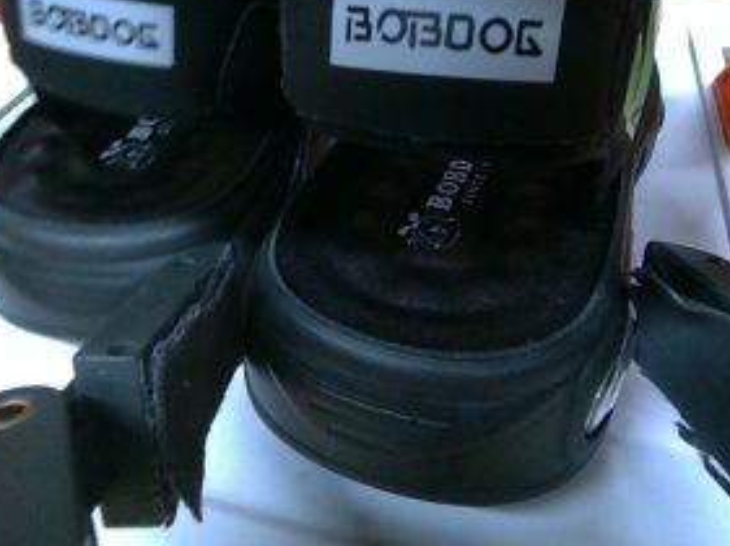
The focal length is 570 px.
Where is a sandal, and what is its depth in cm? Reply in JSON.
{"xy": [437, 310], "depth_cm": 9.3}
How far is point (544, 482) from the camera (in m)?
0.098
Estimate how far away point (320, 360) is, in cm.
9.1
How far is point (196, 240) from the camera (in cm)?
11.7
